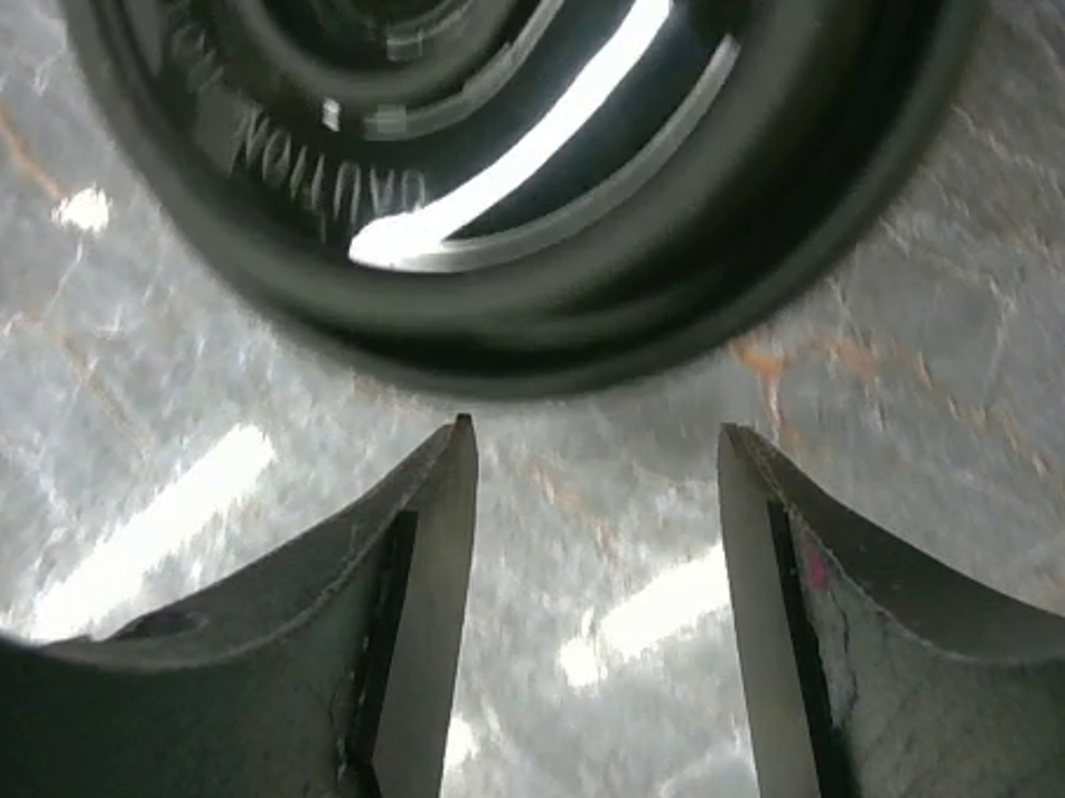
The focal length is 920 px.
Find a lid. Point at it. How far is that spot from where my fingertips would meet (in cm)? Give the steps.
Where the fingertips would meet: pixel (596, 449), depth: about 14.9 cm
Lid: pixel (458, 43), depth: about 7.2 cm
Forward = object depth - fingertip depth = 7.2 - 14.9 = -7.7 cm
Right of the fingertips: about -1.0 cm
Down from the fingertips: about -4.2 cm
Total distance = sqrt(forward^2 + right^2 + down^2) = sqrt((-7.7)^2 + (-1.0)^2 + (-4.2)^2) = 8.8 cm
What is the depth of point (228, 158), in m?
0.079
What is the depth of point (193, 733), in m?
0.049
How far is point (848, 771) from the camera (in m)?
0.073
